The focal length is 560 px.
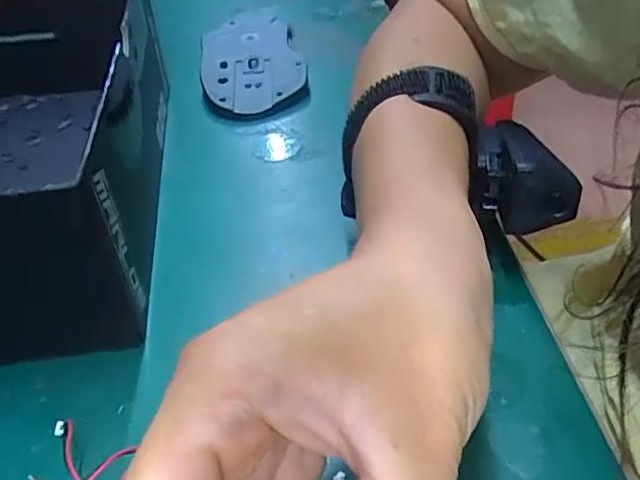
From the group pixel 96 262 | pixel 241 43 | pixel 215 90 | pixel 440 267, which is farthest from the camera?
pixel 241 43

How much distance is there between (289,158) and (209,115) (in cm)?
7.3

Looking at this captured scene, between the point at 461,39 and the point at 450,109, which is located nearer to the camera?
the point at 450,109

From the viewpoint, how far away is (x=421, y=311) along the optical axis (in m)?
0.131

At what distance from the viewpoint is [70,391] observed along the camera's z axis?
0.226 meters

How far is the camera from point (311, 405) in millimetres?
122

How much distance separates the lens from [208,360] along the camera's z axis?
12.0 centimetres

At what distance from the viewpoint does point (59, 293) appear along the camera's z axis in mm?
225

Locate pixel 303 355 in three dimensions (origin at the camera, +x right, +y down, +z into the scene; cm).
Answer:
(-0.4, 2.5, 12.2)

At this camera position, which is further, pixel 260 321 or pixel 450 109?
pixel 450 109

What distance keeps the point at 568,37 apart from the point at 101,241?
0.212 metres

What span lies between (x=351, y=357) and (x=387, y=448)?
0.020 meters

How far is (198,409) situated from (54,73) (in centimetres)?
35.4

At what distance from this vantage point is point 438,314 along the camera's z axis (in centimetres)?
13.2

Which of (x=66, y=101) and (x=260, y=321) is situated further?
(x=66, y=101)

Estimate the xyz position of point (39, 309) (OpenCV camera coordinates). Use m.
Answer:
(-0.115, 0.029, 0.226)

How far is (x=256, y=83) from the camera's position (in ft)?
1.277

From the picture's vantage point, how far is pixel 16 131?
36.4 cm

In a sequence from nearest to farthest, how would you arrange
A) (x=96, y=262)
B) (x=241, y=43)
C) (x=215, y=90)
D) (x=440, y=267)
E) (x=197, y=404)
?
(x=197, y=404) → (x=440, y=267) → (x=96, y=262) → (x=215, y=90) → (x=241, y=43)

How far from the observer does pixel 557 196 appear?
0.785ft

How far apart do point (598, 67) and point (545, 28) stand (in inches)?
1.14

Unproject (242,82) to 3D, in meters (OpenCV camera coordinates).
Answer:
(-0.054, -0.110, 0.390)

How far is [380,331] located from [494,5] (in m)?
0.196
